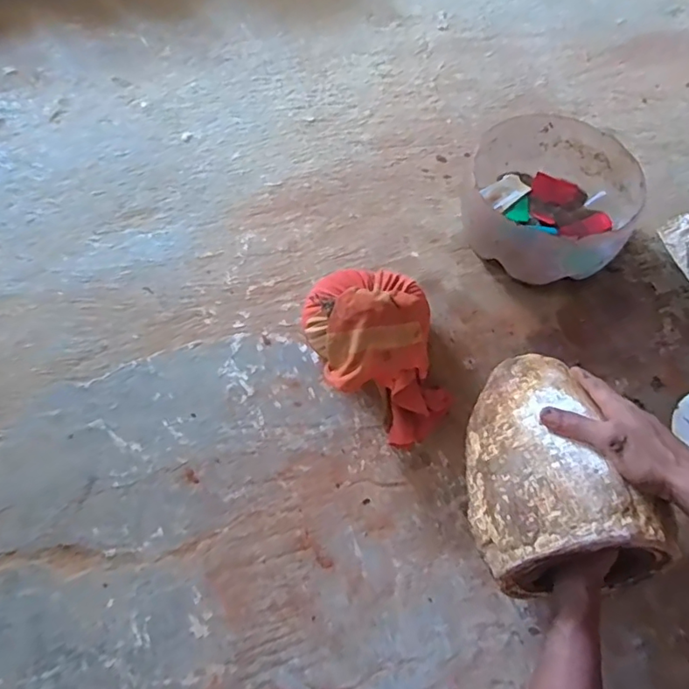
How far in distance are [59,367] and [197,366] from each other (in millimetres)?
172

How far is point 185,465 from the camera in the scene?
66.0cm

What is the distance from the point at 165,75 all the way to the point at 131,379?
1.961 ft

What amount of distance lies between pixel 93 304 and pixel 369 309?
40.5cm

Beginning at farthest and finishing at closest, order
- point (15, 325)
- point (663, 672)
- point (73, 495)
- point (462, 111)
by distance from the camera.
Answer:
point (462, 111) → point (15, 325) → point (73, 495) → point (663, 672)

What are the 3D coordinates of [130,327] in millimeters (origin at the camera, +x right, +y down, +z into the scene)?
(-283, -24, 745)

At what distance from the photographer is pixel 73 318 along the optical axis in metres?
0.750

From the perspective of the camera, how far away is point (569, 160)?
0.789 m

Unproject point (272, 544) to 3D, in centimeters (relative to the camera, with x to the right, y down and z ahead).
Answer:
(-7.8, 21.9, 61.4)

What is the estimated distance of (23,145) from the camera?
909mm

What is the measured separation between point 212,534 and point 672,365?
2.019 feet

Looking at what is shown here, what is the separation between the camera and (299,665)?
557mm

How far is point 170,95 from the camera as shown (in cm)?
96.5

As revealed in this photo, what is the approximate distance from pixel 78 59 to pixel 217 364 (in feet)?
2.303

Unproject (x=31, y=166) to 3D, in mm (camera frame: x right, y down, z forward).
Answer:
(-491, -283, 886)

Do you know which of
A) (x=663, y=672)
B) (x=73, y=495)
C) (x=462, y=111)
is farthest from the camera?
(x=462, y=111)

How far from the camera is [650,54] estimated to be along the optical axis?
1.028m

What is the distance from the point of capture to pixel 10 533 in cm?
62.8

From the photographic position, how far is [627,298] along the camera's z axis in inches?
29.20

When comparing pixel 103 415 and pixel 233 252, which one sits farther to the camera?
pixel 233 252

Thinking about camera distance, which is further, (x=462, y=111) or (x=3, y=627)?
(x=462, y=111)

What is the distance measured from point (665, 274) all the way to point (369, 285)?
1.476ft
